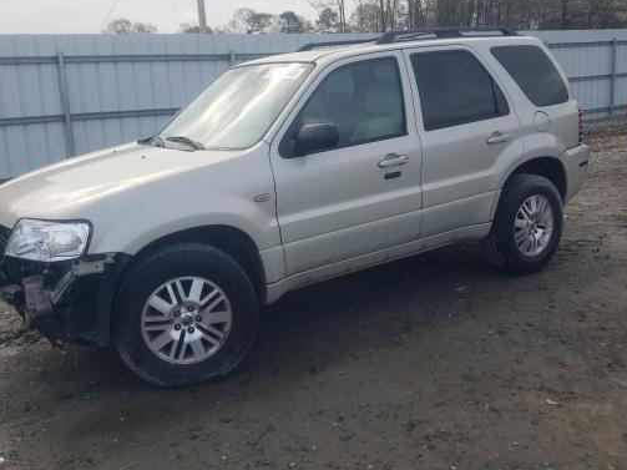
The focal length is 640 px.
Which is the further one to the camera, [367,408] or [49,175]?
[49,175]

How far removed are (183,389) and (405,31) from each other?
319 centimetres

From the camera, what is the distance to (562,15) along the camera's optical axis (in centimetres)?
3628

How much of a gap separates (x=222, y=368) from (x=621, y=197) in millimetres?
6474

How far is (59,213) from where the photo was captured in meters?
3.45

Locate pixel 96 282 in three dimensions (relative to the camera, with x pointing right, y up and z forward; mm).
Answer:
(-1160, -254, 3401)

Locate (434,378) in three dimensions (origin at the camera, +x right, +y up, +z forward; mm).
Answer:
(702, -834, 3833)

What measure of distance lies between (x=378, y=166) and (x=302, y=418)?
178cm

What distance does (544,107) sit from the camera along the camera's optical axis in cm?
542

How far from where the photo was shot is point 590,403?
352 cm

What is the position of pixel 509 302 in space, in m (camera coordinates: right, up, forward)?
(1.47, -0.50, 4.95)

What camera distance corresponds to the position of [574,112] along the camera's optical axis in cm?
564

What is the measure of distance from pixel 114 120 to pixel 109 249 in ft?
29.4

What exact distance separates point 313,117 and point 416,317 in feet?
5.40

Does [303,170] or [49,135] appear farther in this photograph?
[49,135]

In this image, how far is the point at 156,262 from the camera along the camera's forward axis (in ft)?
11.7

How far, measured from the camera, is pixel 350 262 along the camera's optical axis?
14.5 ft

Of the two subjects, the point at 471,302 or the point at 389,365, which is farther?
the point at 471,302

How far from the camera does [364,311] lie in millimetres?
4918

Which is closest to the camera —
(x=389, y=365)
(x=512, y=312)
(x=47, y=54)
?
(x=389, y=365)

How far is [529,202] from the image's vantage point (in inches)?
210

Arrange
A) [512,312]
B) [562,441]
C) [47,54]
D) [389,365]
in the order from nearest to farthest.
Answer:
[562,441] < [389,365] < [512,312] < [47,54]

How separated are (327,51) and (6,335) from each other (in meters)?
3.13
